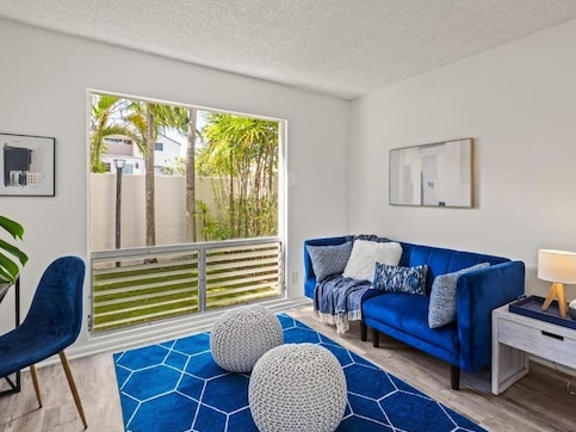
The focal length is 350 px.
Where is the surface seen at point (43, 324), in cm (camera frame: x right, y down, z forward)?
(-147, 65, 220)

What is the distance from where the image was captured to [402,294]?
296 cm

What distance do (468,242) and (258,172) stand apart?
2.34 meters

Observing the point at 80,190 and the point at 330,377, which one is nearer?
the point at 330,377

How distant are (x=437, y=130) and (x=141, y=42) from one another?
276cm

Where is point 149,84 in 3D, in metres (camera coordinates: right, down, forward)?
(-1.23, -1.18, 3.23)

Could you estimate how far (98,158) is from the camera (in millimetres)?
3214

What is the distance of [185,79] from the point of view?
340cm

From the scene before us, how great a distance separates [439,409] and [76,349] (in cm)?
277

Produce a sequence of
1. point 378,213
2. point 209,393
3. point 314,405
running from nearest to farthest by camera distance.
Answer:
point 314,405 < point 209,393 < point 378,213

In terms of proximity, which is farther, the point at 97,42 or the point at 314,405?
the point at 97,42

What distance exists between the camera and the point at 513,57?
278 centimetres

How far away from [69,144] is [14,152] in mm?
353

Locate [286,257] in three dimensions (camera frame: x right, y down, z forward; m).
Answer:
(-0.01, 0.48, 4.11)

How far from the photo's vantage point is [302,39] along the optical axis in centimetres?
284

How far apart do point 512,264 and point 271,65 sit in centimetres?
268

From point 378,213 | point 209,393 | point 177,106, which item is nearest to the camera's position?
point 209,393

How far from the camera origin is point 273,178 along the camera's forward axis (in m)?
4.20

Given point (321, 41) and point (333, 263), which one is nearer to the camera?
point (321, 41)

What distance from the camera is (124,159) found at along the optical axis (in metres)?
3.36

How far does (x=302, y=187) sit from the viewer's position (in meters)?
4.19

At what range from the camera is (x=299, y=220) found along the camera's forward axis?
418cm

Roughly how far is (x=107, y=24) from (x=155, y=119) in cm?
95
